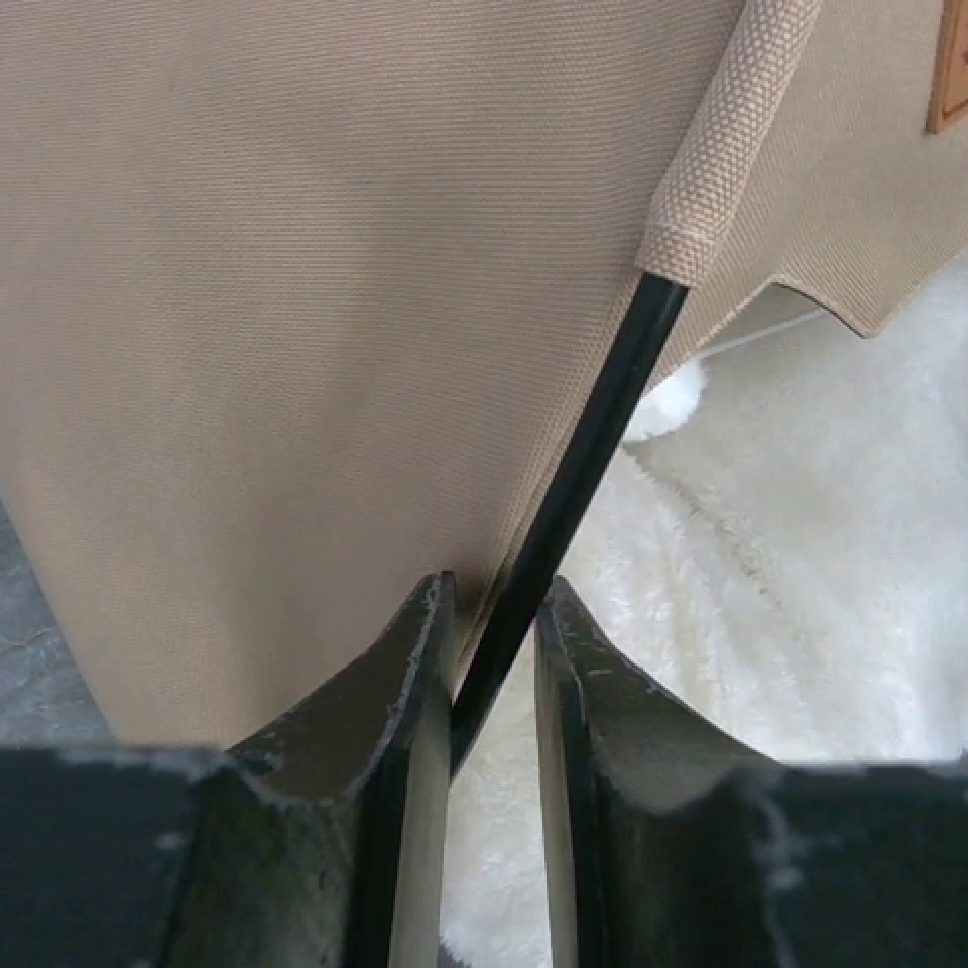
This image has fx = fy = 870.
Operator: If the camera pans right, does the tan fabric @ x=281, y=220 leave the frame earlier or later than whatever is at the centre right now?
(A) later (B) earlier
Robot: B
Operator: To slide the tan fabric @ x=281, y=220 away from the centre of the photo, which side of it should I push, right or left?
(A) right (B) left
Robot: A
